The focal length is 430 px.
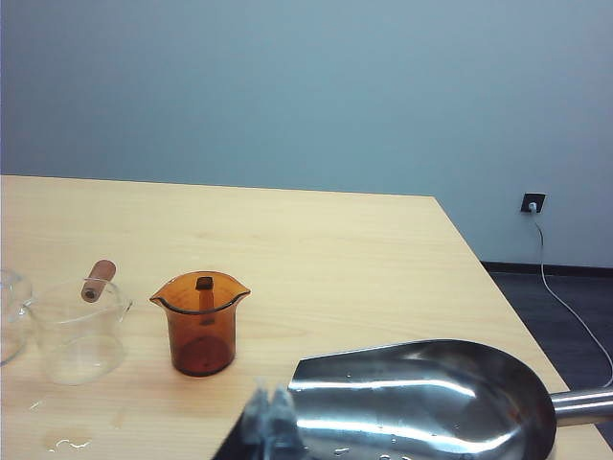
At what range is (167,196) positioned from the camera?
671 mm

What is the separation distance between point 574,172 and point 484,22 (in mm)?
752

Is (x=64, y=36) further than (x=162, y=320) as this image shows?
Yes

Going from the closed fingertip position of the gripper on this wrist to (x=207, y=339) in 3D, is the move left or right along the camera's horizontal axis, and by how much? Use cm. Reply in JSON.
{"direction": "left", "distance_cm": 6.8}

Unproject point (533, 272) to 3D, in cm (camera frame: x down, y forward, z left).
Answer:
(20.7, 206.2, -104.1)

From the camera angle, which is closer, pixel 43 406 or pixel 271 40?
pixel 43 406

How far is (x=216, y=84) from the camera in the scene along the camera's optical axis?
5.347 ft

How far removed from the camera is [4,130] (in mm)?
1658

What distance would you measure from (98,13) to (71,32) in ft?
0.389

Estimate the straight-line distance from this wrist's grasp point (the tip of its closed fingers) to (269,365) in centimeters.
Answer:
26.3

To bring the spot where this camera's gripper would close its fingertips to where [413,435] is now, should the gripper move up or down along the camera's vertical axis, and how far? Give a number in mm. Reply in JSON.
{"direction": "down", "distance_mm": 92}

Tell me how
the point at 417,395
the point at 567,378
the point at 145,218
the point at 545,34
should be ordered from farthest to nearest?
the point at 545,34
the point at 567,378
the point at 145,218
the point at 417,395

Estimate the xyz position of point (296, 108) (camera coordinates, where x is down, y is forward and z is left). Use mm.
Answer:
(-464, 1687, 60)

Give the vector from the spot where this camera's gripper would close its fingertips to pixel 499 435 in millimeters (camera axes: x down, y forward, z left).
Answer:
(82, 156, -117)

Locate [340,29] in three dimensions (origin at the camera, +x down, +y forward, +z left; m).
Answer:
(-0.721, 1.582, -0.103)

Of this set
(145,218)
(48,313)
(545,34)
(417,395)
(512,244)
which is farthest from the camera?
(512,244)

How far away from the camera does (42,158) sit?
171.2cm

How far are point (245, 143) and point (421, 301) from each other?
1403mm

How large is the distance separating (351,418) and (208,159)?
1.579 metres

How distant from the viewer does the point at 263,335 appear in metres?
0.381

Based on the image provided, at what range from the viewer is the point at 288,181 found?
1.809 metres

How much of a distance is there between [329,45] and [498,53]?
644 mm

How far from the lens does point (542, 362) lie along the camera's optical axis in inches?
14.52

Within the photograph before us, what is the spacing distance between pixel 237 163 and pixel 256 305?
1406mm

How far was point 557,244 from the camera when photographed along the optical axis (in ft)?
6.581

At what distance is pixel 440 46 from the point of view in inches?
64.20

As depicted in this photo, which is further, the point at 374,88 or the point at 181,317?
the point at 374,88
